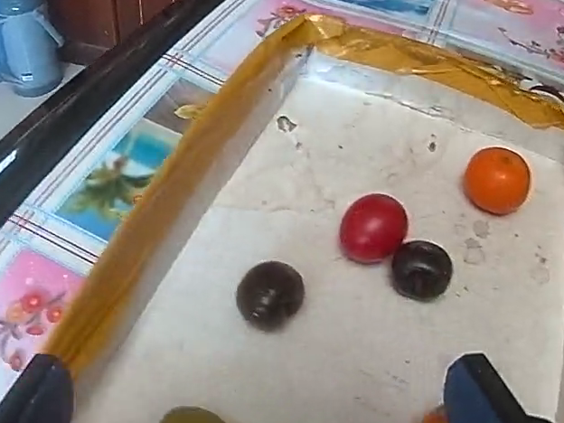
If the red round fruit at [372, 226] is pushed straight away from the dark fruit at [272, 291], which way does the red round fruit at [372, 226] slide in the image, left or right? Return JSON. Answer: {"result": "right"}
To tow the red round fruit at [372, 226] farther from the dark fruit at [272, 291], which way should the robot drag it, right or left? Return JSON. Answer: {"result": "right"}
